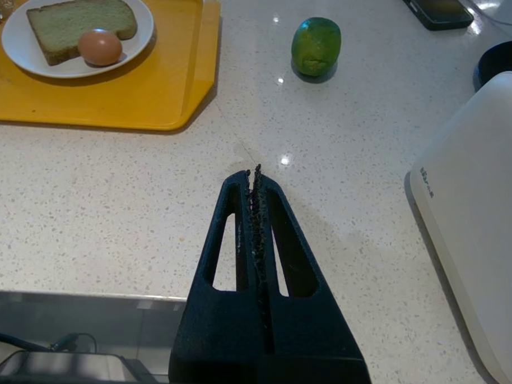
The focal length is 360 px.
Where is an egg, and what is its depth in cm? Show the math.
Pixel: (99, 44)
Opposite edges: (78, 47), (121, 47)
Apparent span = 121 - 78 = 43 px
True span ≈ 5.5 cm
Distance from the camera = focal length * true span / apparent span = 360 * 5.5 / 43 = 46.0 cm
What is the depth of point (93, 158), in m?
0.413
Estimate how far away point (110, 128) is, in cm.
42.7
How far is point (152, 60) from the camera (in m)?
0.496
